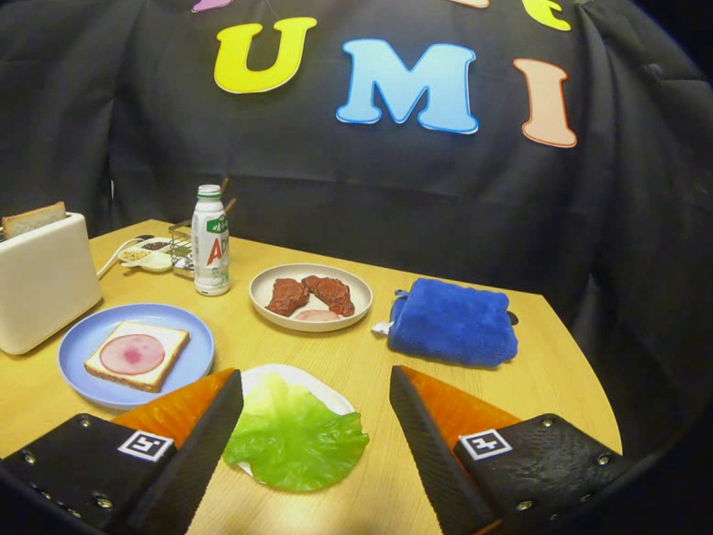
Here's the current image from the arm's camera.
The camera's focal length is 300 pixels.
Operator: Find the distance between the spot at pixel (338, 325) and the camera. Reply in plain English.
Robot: Looks like 42.5cm.
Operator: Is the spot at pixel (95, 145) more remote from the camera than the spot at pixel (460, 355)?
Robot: yep
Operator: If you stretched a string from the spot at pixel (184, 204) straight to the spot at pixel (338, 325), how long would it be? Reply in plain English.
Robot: Close to 70.3cm.
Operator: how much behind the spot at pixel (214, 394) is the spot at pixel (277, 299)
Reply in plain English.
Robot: By about 35.8cm.
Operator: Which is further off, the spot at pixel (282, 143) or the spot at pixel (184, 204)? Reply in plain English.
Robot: The spot at pixel (184, 204).
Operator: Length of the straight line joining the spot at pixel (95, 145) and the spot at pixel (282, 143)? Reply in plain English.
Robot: Estimated: 77.4cm.
